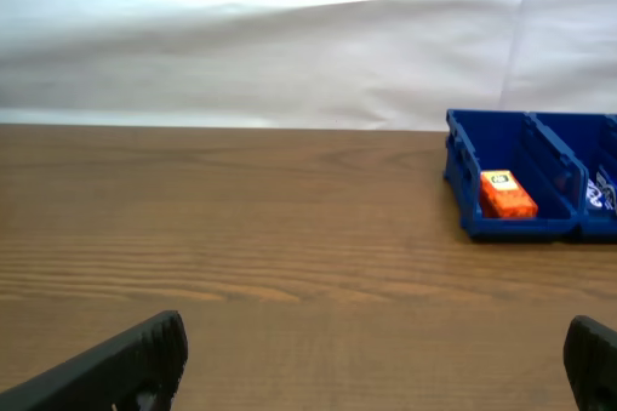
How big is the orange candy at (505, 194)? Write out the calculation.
True size: about 4.5 cm
Edge pixels: (480, 194), (527, 194)
Size in the image = 527 - 480 = 47 px
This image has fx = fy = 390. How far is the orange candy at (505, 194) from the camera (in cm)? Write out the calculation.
Distance = focal length * true size / size in the image = 390 * 4.5 / 47 = 37.3 cm
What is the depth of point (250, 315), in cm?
30.2
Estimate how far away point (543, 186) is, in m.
0.406
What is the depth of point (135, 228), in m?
0.388
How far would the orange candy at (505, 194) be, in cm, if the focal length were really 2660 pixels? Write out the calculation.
Distance = focal length * true size / size in the image = 2660 * 4.5 / 47 = 254.7 cm
